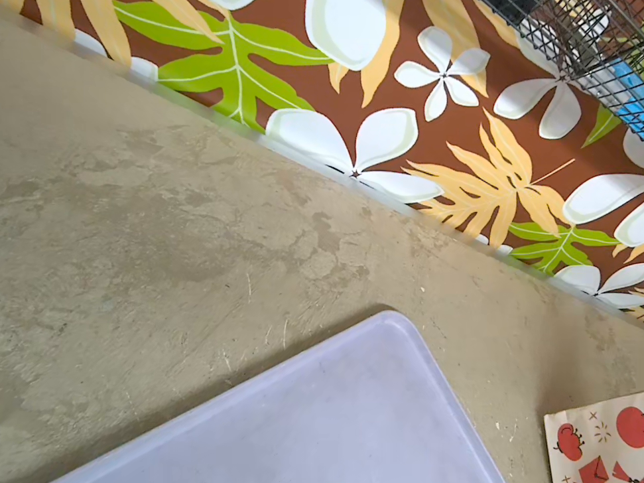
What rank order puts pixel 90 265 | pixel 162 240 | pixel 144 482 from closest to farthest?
pixel 144 482
pixel 90 265
pixel 162 240

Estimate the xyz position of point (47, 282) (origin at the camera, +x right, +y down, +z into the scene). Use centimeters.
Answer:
(-17.3, 2.7, 35.3)

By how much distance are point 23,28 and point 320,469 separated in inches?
16.52

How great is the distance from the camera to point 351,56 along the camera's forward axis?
0.46m

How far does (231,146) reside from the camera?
0.49m

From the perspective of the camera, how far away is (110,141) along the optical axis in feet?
1.42

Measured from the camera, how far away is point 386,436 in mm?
387

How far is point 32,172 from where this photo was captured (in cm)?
38.9

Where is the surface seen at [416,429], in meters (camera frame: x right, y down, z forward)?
(0.088, 0.165, 0.402)

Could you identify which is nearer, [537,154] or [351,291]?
[351,291]

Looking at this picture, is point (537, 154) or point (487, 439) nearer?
point (487, 439)

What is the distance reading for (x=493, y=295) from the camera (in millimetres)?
563

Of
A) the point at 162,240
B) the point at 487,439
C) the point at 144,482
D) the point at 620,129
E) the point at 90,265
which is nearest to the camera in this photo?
the point at 144,482

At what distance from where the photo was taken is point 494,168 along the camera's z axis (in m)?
0.54

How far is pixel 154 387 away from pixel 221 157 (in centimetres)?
21.6

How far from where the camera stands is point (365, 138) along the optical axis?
53.4 cm

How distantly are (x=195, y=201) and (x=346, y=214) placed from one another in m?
0.15

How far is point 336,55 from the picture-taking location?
46.3 centimetres

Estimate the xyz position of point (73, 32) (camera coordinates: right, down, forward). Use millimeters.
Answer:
(-216, -178, 493)

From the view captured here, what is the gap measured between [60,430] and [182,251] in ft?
0.47

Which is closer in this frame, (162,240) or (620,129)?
(162,240)

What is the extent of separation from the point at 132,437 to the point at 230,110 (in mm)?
328

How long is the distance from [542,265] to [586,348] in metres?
0.14
